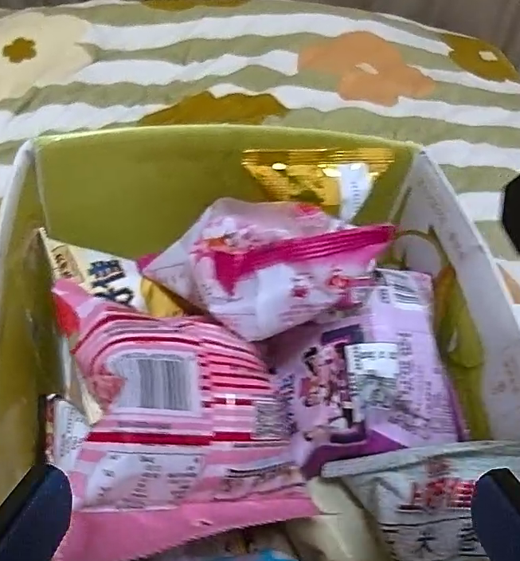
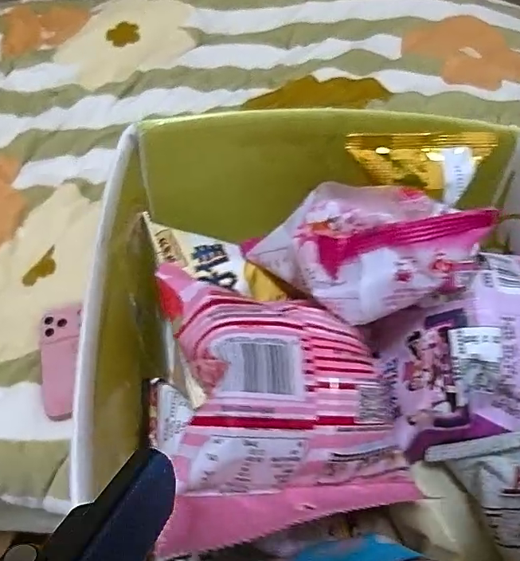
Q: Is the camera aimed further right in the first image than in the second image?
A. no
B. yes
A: B
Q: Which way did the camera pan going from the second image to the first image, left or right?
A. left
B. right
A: B
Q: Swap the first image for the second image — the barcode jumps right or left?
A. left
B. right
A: B
